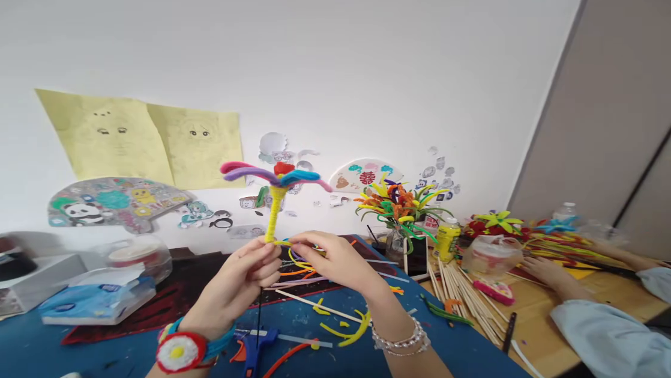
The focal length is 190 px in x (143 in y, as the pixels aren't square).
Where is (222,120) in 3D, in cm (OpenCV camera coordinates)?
(-32.7, -26.1, 54.4)

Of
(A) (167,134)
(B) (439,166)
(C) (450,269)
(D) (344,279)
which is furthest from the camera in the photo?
(B) (439,166)

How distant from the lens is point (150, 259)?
41.6 centimetres

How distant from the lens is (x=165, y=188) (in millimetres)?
530

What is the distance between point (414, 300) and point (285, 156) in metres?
0.637

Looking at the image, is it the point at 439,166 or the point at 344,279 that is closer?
the point at 344,279

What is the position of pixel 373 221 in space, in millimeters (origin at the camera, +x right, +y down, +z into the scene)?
(158, 182, 801)

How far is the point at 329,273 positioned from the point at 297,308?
289 mm

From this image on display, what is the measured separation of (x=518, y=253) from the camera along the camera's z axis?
1.826 ft

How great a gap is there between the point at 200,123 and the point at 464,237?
3.784ft

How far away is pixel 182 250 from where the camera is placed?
1.994 feet

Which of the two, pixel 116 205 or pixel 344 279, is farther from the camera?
pixel 116 205

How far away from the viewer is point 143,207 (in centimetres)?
52.3

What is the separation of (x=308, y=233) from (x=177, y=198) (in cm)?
54.6

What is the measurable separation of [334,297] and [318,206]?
397mm

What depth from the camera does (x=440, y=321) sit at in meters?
0.386

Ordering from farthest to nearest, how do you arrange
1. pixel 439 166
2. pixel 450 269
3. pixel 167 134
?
pixel 439 166 → pixel 450 269 → pixel 167 134

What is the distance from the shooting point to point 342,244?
23.3 cm

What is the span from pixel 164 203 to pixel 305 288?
0.533 m

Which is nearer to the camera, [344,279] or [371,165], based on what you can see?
[344,279]

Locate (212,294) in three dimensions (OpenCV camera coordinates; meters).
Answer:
(-0.128, 0.145, 0.178)

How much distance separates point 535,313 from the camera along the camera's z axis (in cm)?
46.3

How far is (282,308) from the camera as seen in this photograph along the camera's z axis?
0.389 meters
